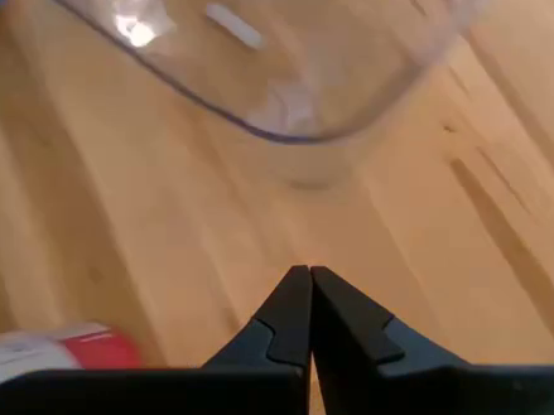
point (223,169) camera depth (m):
0.229
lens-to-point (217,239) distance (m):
0.222
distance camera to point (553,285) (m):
0.198
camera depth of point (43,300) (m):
0.228
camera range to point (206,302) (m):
0.217
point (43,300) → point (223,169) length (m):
0.126
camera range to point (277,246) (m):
0.218
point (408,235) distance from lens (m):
0.210
